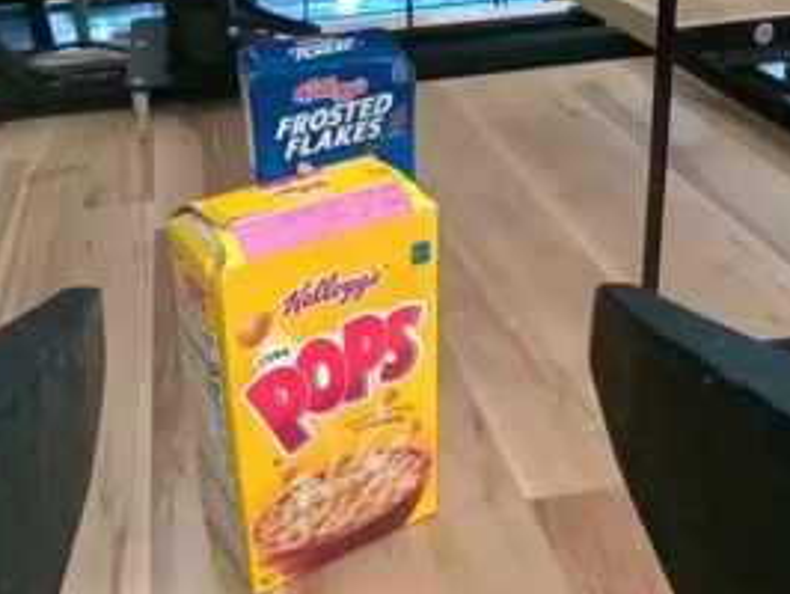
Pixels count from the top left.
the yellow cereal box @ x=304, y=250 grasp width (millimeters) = 78
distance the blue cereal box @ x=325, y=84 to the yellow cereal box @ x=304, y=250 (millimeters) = 164
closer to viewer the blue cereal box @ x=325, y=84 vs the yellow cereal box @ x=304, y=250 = yellow cereal box
